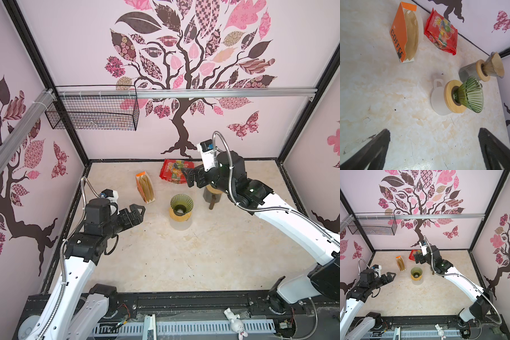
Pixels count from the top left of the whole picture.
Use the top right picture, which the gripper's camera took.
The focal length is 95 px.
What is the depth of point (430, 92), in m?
0.37
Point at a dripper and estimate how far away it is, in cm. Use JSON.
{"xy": [469, 94], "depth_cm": 28.2}
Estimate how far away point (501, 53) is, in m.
0.83
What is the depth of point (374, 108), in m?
0.25
